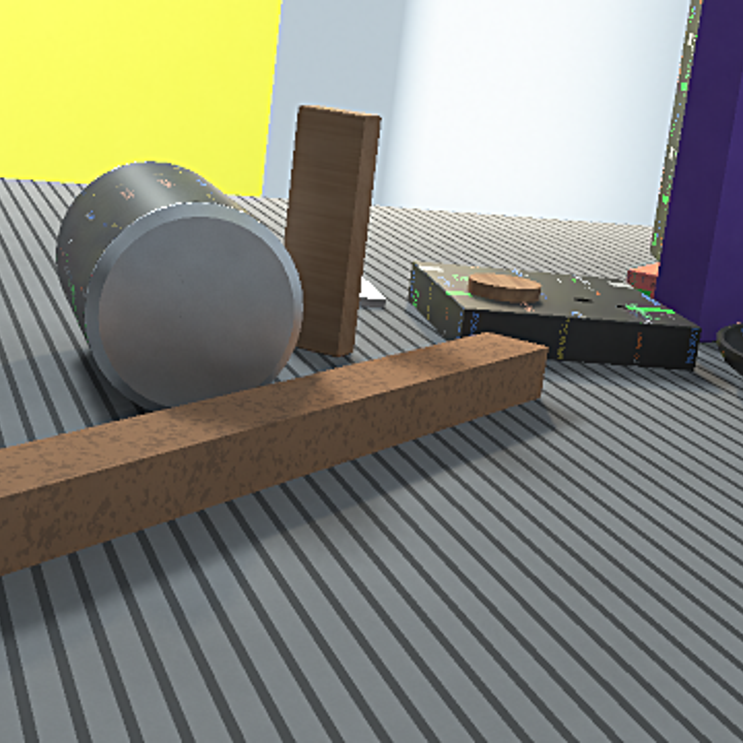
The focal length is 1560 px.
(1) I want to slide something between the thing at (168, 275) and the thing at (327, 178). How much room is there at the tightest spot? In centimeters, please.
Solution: approximately 2.6 cm
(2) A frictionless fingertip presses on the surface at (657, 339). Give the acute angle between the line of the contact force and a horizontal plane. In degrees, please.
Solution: approximately 0°
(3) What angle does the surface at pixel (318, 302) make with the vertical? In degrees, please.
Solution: approximately 0°
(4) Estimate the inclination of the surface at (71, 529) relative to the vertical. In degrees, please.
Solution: approximately 0°
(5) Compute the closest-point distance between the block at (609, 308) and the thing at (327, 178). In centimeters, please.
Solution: approximately 5.2 cm
